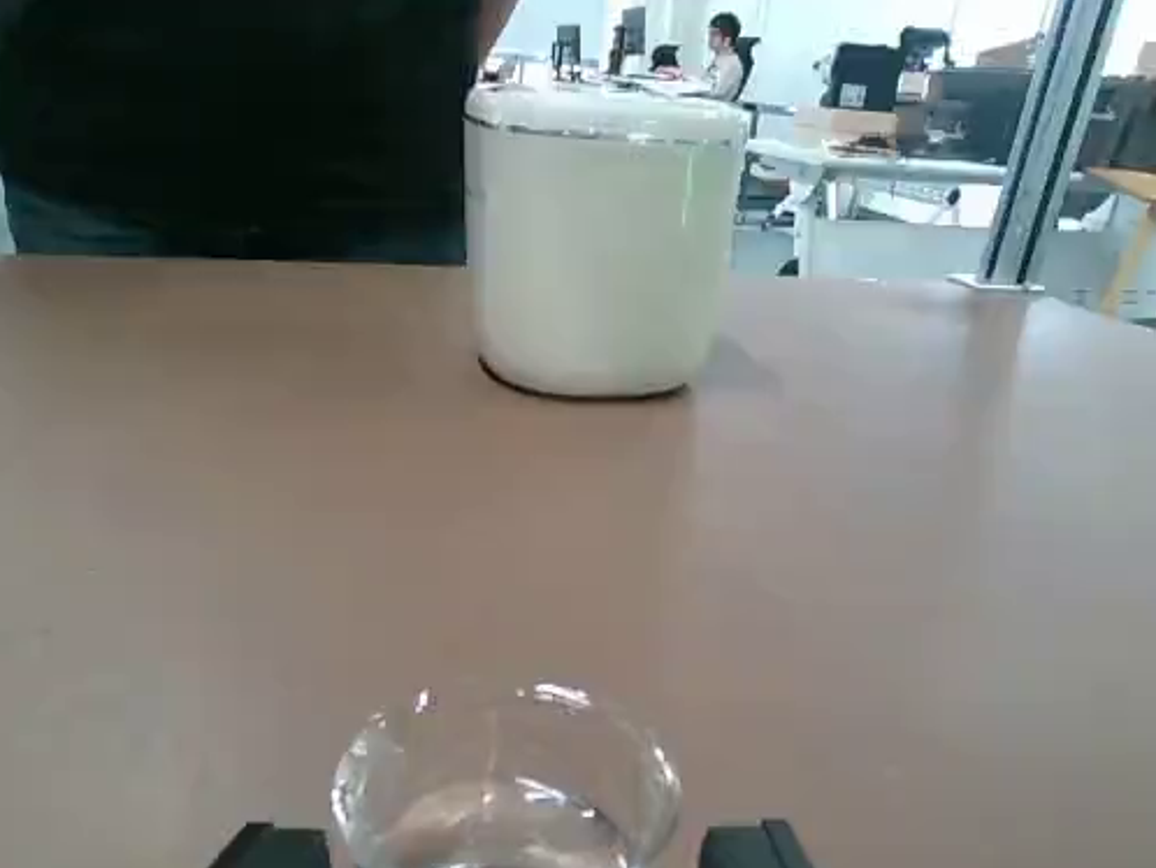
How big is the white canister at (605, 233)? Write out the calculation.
Physical size ≈ 13.7 cm
Edge pixels: (605, 91), (605, 395)
Size in pixels = 395 - 91 = 304 px
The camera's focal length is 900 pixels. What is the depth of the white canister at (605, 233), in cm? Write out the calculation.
Depth = focal length × physical size / size in pixels = 900 × 13.7 / 304 = 40.6 cm
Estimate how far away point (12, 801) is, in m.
0.196
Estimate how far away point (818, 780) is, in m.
0.221
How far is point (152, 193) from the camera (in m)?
0.675
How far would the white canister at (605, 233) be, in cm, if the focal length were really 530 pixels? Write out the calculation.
Depth = focal length × physical size / size in pixels = 530 × 13.7 / 304 = 23.9 cm
